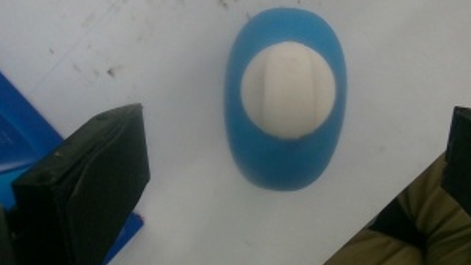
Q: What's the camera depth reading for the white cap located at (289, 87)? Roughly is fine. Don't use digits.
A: eleven centimetres
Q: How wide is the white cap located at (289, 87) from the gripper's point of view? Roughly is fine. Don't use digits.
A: three centimetres
